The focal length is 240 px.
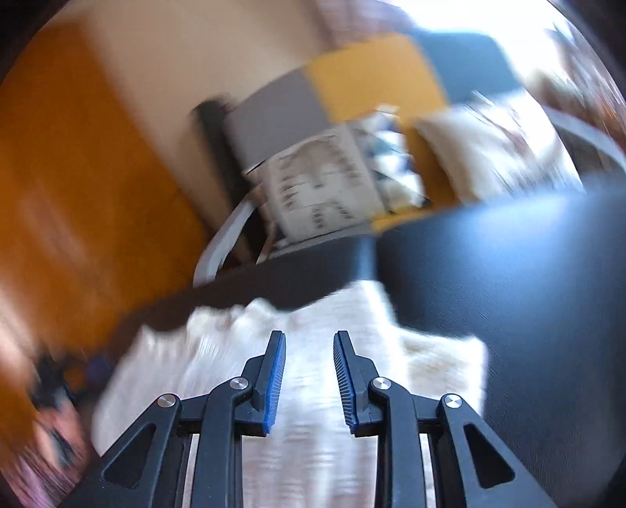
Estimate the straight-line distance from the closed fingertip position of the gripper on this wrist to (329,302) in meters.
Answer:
0.10

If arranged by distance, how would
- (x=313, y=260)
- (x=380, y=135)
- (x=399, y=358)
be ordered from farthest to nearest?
(x=380, y=135) → (x=313, y=260) → (x=399, y=358)

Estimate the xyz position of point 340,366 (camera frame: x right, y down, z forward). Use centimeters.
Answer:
(1.3, 3.9, 9.4)

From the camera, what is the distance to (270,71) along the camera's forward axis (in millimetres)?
740

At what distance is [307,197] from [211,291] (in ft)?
1.32

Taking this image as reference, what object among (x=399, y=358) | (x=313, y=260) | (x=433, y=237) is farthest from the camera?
(x=313, y=260)

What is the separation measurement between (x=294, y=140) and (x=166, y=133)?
813 mm

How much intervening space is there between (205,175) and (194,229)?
0.30 metres

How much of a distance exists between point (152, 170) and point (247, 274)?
1.06m

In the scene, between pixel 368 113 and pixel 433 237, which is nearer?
pixel 433 237

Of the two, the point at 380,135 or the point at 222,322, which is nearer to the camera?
the point at 222,322

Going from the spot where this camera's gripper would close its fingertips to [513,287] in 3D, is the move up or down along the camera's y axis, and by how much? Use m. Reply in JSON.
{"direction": "up", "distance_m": 0.024}

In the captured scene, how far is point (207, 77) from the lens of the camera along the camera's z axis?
76.1cm

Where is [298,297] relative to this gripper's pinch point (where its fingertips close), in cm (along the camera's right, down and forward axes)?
(-1.3, -0.8, 15.1)

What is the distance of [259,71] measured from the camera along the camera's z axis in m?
0.74

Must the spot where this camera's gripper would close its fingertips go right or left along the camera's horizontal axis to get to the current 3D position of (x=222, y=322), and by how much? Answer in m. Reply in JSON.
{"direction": "left", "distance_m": 0.110}

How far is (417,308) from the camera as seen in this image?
19.4 cm

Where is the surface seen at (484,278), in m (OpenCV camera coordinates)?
(0.158, 0.004, 0.175)

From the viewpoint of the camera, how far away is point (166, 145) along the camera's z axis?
3.307 feet

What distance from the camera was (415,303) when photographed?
7.80 inches

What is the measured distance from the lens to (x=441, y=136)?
0.50 m

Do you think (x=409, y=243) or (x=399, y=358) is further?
(x=409, y=243)

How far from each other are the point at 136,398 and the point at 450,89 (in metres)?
1.03

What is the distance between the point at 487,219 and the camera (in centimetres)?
21.7

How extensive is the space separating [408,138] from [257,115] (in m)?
0.51

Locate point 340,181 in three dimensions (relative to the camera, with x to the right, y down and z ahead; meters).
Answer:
(0.086, -0.251, 0.626)

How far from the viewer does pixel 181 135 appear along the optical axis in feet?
3.17
